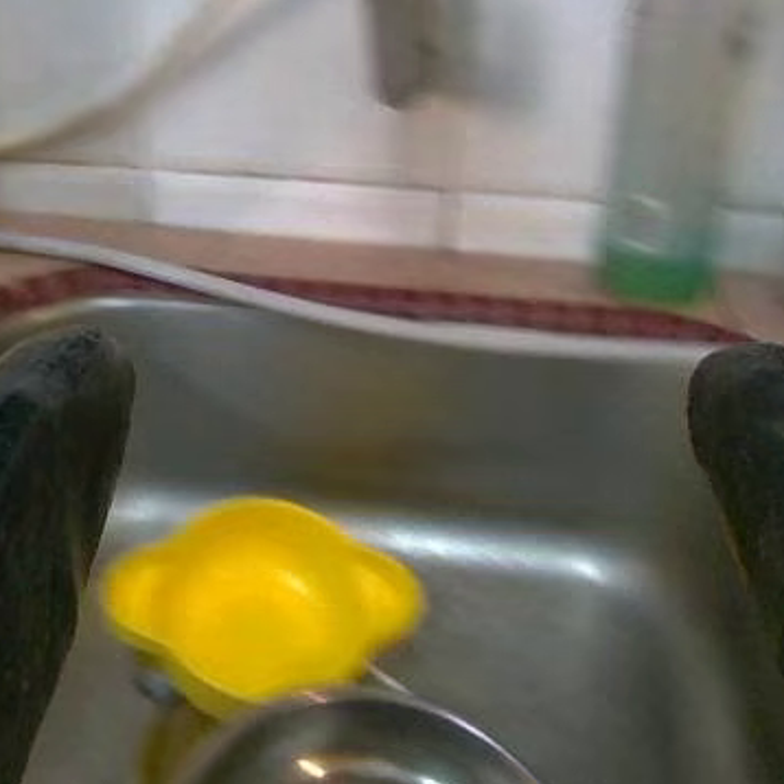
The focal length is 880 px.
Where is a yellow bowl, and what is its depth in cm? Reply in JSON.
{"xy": [255, 596], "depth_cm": 44.3}
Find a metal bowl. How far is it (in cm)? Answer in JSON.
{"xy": [349, 771], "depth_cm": 34.7}
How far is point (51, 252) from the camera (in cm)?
49.9
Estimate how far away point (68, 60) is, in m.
0.525
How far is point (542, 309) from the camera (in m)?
0.453
